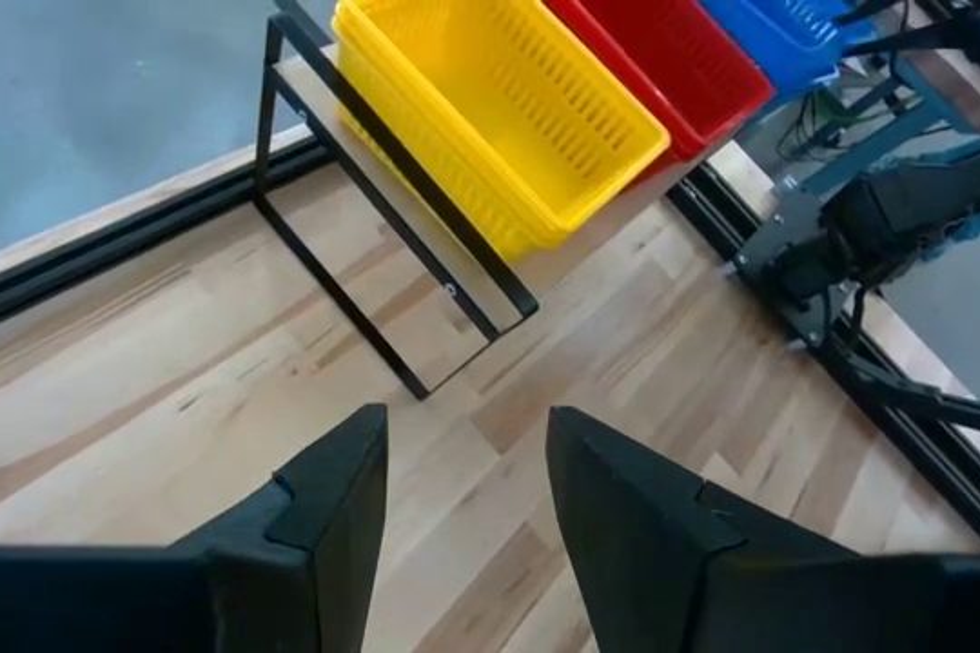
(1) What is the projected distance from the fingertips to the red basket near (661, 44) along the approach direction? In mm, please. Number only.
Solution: 392
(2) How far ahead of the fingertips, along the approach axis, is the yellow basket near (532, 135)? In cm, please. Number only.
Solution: 28.6
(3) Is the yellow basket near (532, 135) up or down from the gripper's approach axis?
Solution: up
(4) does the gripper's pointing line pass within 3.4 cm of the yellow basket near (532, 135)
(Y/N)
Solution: N
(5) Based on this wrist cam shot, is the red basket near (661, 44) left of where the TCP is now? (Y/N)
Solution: N
